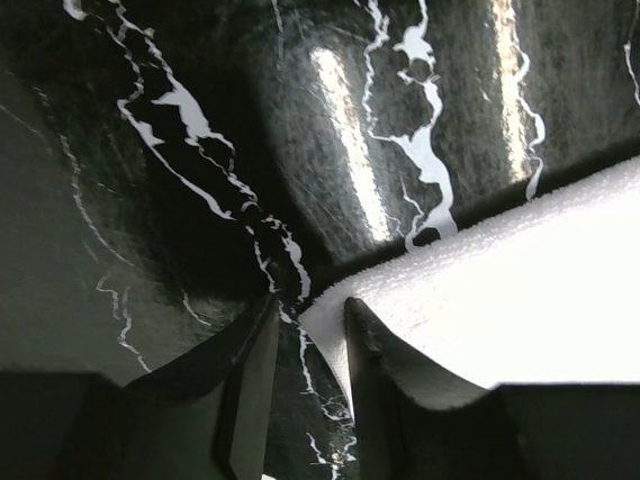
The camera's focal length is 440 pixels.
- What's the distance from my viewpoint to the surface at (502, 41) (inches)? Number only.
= 5.0
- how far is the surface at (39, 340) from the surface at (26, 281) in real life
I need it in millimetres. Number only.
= 22
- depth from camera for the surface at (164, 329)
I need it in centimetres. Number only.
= 14.8
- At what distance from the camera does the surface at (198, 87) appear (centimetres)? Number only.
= 11.5
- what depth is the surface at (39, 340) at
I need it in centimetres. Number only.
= 13.9
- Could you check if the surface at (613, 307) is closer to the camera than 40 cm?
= yes
